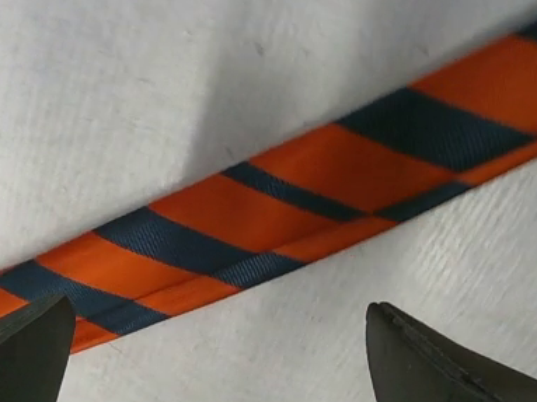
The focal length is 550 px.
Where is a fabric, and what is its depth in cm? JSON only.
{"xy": [361, 174], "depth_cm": 18.9}
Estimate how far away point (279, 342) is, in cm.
22.5
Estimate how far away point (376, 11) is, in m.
0.172
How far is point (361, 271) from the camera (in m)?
0.206
